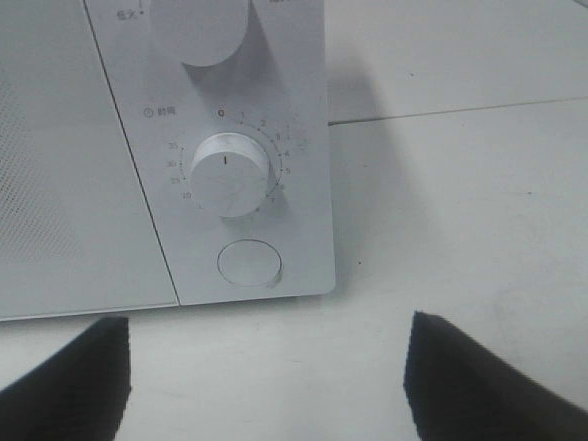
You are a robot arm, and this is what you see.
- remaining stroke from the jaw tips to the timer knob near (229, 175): 115 mm
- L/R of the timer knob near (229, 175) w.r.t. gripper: left
